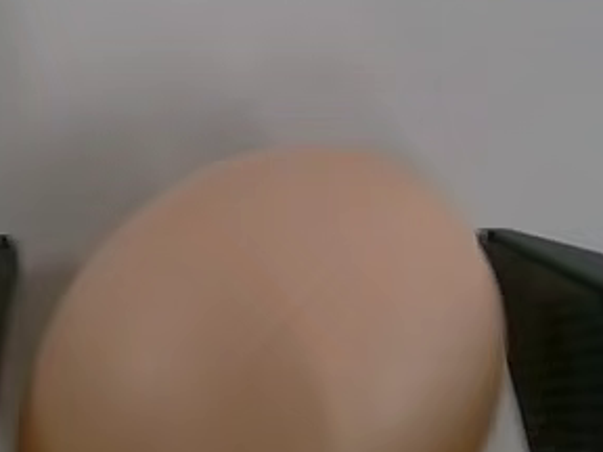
the surface at x=482, y=273 camera distance: 8.7 centimetres
distance the surface at x=352, y=304 to the surface at x=222, y=296: 1.2 centimetres
depth of the surface at x=222, y=296: 7.6 centimetres
